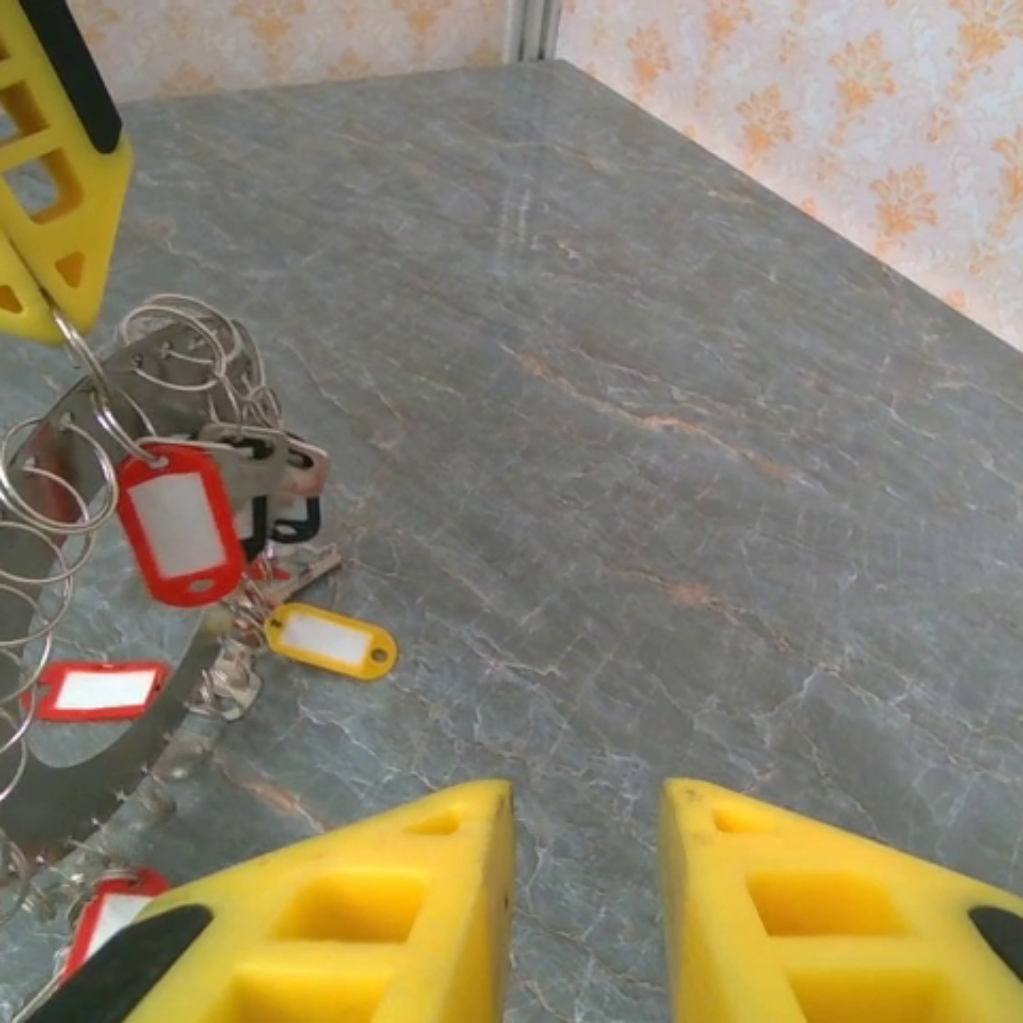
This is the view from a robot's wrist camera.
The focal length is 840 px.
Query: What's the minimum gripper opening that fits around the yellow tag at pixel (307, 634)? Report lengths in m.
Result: 0.020 m
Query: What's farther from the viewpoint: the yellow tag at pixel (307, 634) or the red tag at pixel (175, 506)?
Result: the yellow tag
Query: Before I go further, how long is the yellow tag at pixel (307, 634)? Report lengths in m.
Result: 0.049 m
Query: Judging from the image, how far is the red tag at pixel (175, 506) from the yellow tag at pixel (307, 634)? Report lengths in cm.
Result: 13.8 cm
